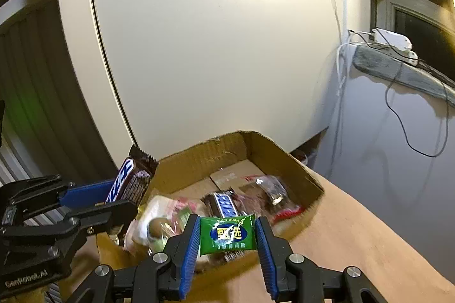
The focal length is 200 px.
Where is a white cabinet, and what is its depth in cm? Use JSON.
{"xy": [209, 67], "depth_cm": 26.2}
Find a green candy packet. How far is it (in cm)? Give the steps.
Pixel: (228, 235)
Endpoints: (225, 217), (227, 252)
Apparent size = sqrt((227 - 225)**2 + (252 - 217)**2) = 35 px
Real size ~ 2.1 cm
Depth = focal length * real size / apparent size = 200 * 2.1 / 35 = 12.0 cm
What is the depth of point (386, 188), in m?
0.525
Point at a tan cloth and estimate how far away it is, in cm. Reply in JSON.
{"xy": [378, 241], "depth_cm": 19.8}
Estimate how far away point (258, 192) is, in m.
0.250
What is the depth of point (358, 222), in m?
0.226
